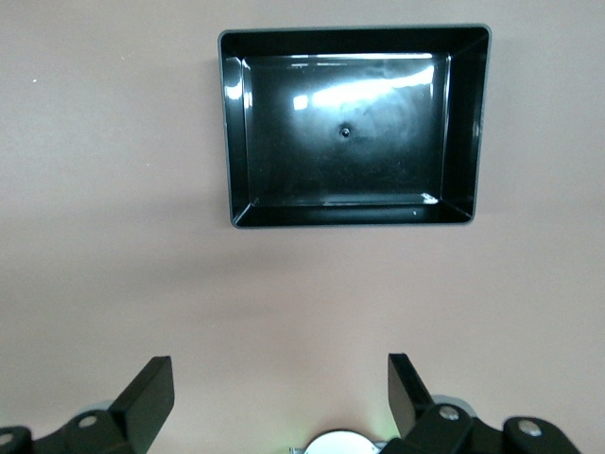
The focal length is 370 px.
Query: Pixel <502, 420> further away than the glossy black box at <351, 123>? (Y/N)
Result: Y
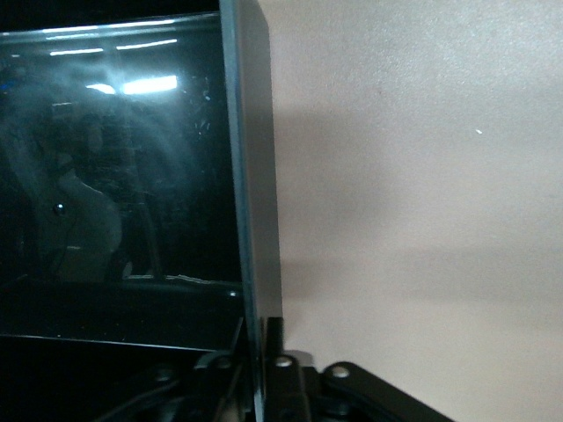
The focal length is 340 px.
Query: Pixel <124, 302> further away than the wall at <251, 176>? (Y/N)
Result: Y
